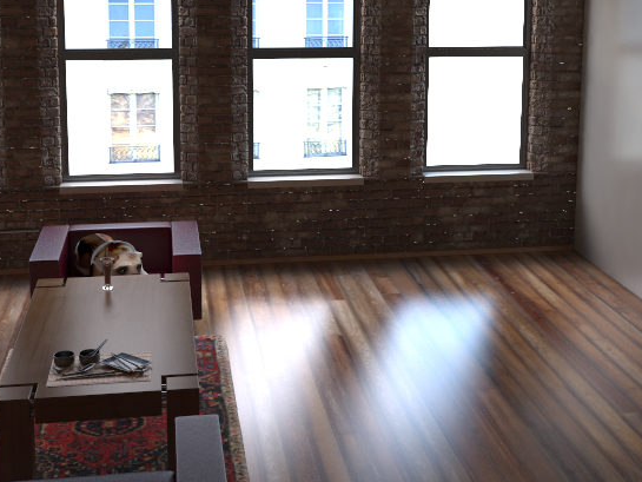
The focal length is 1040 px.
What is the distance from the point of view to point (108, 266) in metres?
6.20

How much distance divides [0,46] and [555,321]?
457 cm

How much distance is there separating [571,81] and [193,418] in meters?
5.33

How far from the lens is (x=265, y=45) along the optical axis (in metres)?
8.35

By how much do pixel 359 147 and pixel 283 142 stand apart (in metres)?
0.64

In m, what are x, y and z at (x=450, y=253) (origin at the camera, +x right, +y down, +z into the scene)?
(1.09, 0.11, 8.85)

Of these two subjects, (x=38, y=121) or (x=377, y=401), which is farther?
(x=38, y=121)

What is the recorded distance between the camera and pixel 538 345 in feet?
22.6

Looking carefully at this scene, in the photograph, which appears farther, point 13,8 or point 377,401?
point 13,8

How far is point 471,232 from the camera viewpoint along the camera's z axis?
29.0 feet

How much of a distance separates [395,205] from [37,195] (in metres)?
2.86

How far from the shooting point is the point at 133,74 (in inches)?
324

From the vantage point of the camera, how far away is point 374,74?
8.37 meters

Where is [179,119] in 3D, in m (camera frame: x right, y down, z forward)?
(-1.14, -0.97, 8.37)

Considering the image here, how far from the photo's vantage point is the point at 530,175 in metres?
8.78

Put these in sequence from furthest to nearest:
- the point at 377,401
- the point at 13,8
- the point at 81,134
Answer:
the point at 81,134 > the point at 13,8 > the point at 377,401

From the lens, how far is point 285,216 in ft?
28.1

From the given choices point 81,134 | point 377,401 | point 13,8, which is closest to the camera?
point 377,401

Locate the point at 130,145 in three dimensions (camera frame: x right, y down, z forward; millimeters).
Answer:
(-1530, -766, 8382)

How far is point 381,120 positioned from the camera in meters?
8.46

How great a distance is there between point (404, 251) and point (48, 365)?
4202mm

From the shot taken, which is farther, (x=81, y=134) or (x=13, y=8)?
(x=81, y=134)

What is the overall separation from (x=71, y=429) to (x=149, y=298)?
0.83m
